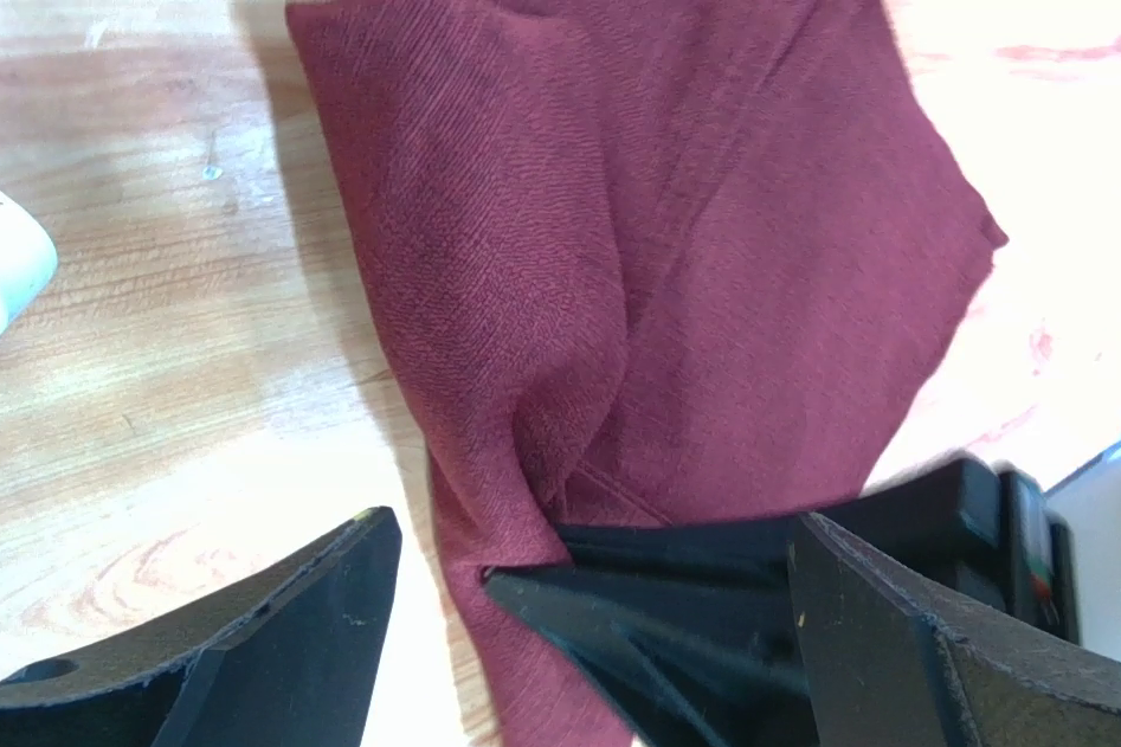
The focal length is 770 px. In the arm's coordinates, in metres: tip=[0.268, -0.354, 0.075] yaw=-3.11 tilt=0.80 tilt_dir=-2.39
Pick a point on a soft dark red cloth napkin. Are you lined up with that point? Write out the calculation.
Soft dark red cloth napkin: at (677, 238)
Spot straight below the gripper: (484, 460)
Offset right in the image ≈ 0.081 m
Offset up in the image ≈ 0.042 m
Image right, in the arm's axes = (cos(yaw), sin(yaw)) = (cos(-3.11), sin(-3.11)) = (-1.000, -0.032)
Image up, in the arm's axes = (-sin(yaw), cos(yaw)) = (0.032, -1.000)
Move = offset right × image right + offset up × image up = 0.081 × (-1.000, -0.032) + 0.042 × (0.032, -1.000) = (-0.080, -0.045) m
Goal = tip + move = (0.268, -0.354) + (-0.080, -0.045) = (0.188, -0.399) m
Distance to move = √((-0.080)² + (-0.045)²) = 0.092 m
Lined up (within 0.02 m)? 0.092 ≥ 0.02, so no
